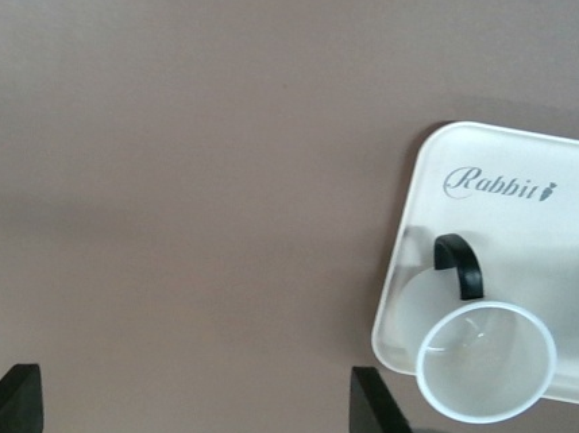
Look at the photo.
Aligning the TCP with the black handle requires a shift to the right.
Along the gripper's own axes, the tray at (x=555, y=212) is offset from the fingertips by 10.8 inches to the right, 1.1 inches up and 10.3 inches forward.
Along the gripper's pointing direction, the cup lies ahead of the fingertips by 10.3 inches.
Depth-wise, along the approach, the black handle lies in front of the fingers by 8.2 inches.
